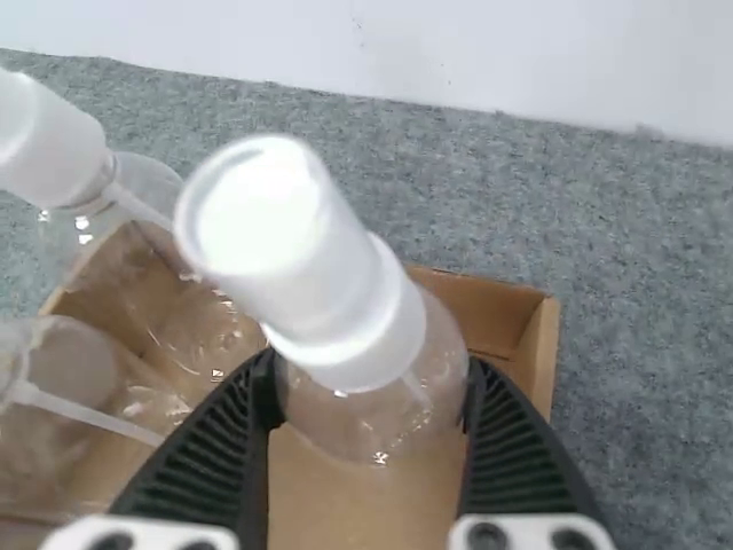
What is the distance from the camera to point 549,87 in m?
0.270

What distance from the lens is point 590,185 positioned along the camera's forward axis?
0.276 m

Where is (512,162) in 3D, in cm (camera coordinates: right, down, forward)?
(7.5, -6.3, 28.8)

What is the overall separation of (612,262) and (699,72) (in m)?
0.096

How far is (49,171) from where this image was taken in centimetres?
12.5

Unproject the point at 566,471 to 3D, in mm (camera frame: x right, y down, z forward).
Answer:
(33, 34, 91)

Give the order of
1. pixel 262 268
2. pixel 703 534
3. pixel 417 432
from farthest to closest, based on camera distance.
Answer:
pixel 703 534 → pixel 417 432 → pixel 262 268

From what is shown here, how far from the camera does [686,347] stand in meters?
0.228

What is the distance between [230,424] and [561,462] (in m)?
0.064

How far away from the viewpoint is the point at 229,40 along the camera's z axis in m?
0.303

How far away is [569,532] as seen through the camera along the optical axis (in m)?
0.079

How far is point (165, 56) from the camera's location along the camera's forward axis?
330 millimetres

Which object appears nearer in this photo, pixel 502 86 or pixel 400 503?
pixel 400 503

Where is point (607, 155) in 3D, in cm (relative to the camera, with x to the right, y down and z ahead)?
(12.5, -6.6, 28.2)

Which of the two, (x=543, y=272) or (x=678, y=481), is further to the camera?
(x=543, y=272)

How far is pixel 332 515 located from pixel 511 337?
10.0 cm

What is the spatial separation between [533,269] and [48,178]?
20.4 centimetres

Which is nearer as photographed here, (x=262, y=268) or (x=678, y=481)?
(x=262, y=268)

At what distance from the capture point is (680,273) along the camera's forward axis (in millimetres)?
247

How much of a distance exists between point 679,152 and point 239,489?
0.939 feet

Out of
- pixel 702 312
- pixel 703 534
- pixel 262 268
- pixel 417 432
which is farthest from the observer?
pixel 702 312

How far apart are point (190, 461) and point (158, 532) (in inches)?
0.60

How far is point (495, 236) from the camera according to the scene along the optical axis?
26.7 centimetres
